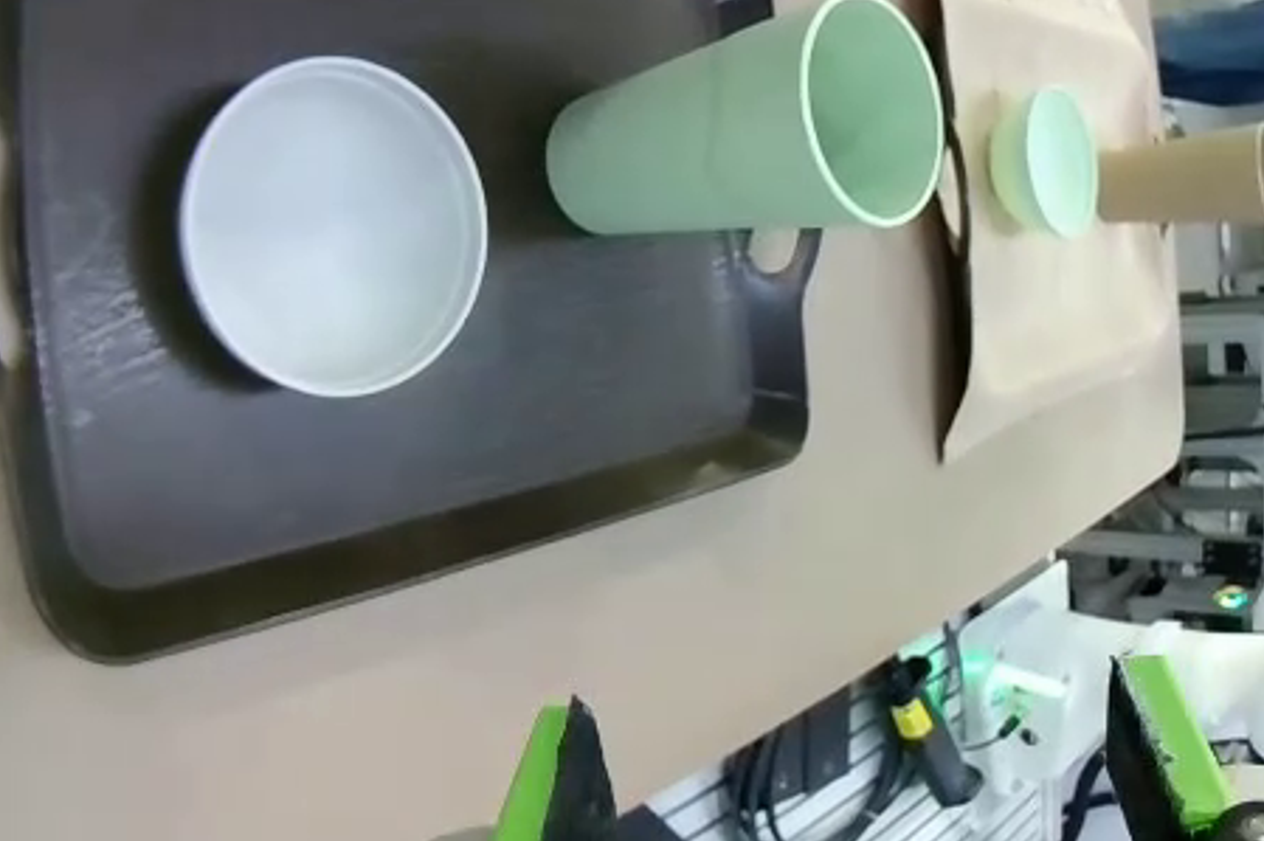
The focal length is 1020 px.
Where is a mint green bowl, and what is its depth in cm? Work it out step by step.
Pixel: (1043, 150)
Endpoints: (1043, 91), (1043, 229)
Size in pixels = 229 − 91 = 138 px
Physical size ≈ 10.1 cm
Depth = focal length × physical size ÷ size in pixels = 1020 × 10.1 ÷ 138 = 74.7 cm
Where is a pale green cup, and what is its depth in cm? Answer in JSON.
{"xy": [798, 122], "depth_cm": 34.0}
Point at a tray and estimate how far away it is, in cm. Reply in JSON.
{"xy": [623, 375], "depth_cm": 50.6}
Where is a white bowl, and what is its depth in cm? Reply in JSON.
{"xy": [330, 217], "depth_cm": 35.8}
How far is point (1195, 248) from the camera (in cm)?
264.5
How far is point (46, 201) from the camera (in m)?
0.28
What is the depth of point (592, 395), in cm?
49.1
